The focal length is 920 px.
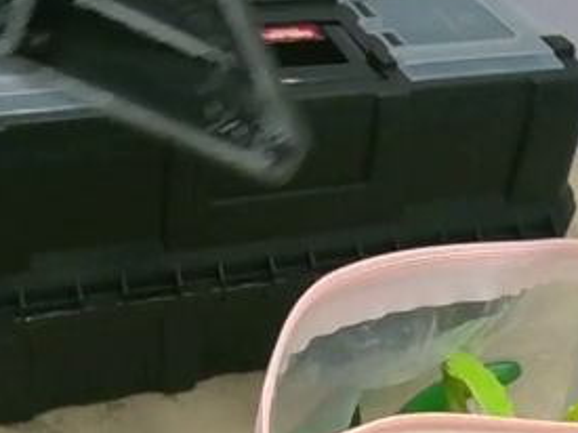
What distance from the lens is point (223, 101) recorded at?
0.24 metres

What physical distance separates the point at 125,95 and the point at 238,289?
0.942 feet

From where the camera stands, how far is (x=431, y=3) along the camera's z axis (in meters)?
0.62

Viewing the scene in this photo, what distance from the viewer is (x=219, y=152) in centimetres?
24.7

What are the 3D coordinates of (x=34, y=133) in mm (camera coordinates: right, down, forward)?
(-126, -40, 453)

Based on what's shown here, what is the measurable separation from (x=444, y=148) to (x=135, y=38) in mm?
330

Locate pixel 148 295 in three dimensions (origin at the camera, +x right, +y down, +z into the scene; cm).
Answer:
(-7.9, 4.4, 50.6)

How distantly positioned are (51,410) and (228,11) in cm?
39.4

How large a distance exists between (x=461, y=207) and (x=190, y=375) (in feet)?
0.66

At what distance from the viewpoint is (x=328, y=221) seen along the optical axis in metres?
0.54

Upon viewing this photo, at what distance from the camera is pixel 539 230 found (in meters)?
0.59

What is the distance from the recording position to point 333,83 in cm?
51.7

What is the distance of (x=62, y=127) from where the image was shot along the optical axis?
458 mm

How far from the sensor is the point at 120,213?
1.618 ft

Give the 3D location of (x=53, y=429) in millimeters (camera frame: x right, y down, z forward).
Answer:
(-148, 133, 554)

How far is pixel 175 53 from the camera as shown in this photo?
9.55 inches
